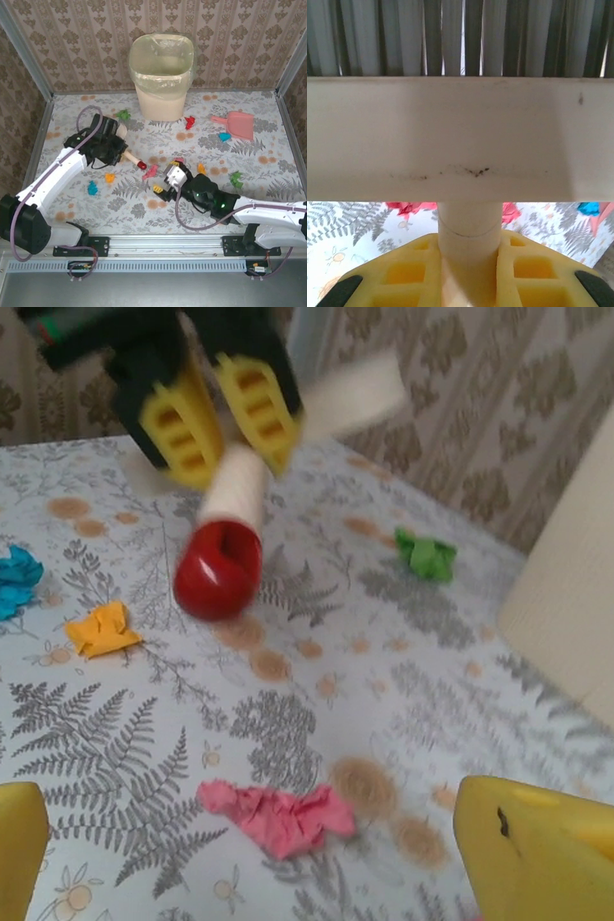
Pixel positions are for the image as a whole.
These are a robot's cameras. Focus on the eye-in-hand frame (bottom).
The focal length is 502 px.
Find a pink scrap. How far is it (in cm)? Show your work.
Pixel: (280, 812)
Endpoints: (227, 818), (354, 824)
Size in the image = √((354 − 227)² + (824 − 818)²) = 127 px
Real size ≈ 6.4 cm
Depth = focal length × real size ÷ size in the image = 502 × 6.4 ÷ 127 = 25.3 cm
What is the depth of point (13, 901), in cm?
8.2
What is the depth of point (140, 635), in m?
0.360
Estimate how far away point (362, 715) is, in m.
0.343
